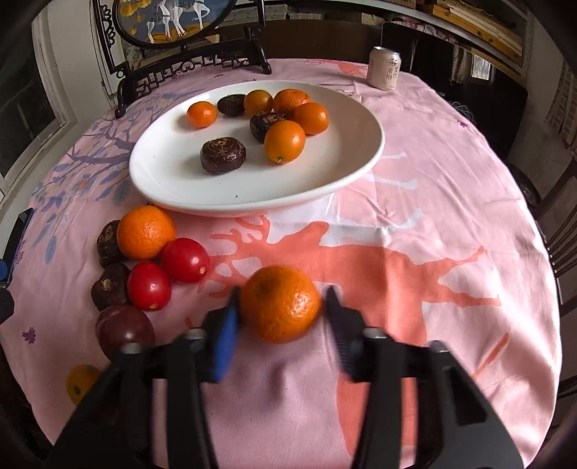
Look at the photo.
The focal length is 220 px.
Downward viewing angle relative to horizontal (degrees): 56
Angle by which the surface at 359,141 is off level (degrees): 39
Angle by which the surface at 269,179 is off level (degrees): 3
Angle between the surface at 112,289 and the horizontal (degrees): 1
